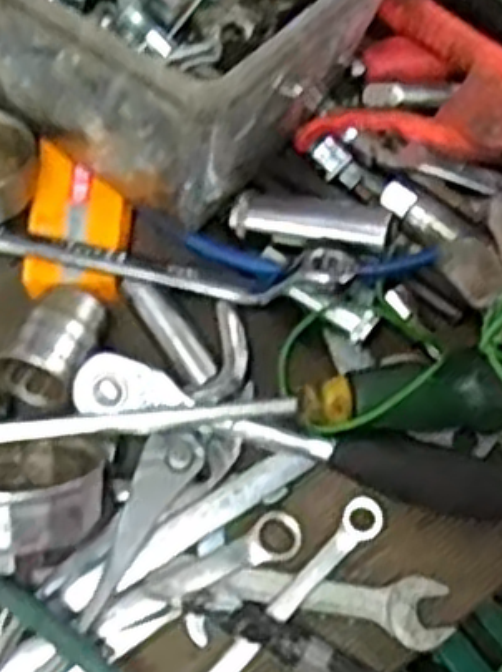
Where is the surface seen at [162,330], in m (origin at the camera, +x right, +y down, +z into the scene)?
(-0.041, -0.003, 0.480)

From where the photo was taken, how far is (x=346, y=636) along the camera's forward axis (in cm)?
44.5

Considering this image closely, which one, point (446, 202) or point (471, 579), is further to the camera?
point (446, 202)

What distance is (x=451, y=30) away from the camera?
0.50 m

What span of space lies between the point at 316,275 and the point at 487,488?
0.392ft

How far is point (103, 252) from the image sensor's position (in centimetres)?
48.3

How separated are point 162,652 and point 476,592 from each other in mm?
138

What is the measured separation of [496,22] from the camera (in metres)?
0.52

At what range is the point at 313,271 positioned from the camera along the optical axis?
456 mm

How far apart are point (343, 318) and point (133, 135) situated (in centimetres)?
12.7

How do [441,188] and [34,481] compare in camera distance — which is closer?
[34,481]

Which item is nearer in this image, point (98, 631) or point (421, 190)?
point (98, 631)

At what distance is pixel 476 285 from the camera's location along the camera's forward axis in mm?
448

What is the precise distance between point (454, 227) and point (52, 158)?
0.20 m

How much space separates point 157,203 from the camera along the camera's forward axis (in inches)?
18.71

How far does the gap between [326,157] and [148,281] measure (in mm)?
108

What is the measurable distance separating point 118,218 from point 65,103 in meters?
0.06

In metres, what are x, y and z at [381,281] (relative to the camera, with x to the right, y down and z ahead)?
(0.062, -0.026, 0.489)

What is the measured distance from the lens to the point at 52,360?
1.470ft

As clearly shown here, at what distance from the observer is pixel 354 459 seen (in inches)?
17.81

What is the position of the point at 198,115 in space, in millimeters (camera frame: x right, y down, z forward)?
(-19, -82, 383)
